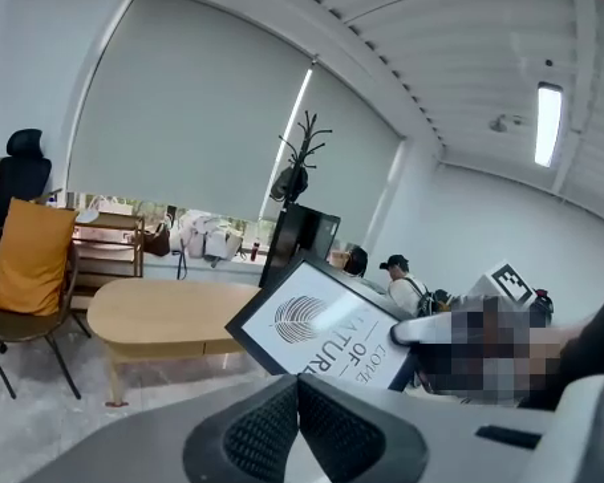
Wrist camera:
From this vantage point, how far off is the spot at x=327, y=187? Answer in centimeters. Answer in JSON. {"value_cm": 226.6}
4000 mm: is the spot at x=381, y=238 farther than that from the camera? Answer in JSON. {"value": false}
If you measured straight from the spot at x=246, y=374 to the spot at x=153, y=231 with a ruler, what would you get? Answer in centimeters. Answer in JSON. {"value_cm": 131.0}
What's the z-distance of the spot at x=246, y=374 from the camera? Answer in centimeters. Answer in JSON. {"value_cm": 103.8}
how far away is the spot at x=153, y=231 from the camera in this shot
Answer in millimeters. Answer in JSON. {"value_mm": 1395}
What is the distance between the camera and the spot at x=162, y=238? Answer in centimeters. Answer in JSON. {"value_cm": 136.0}
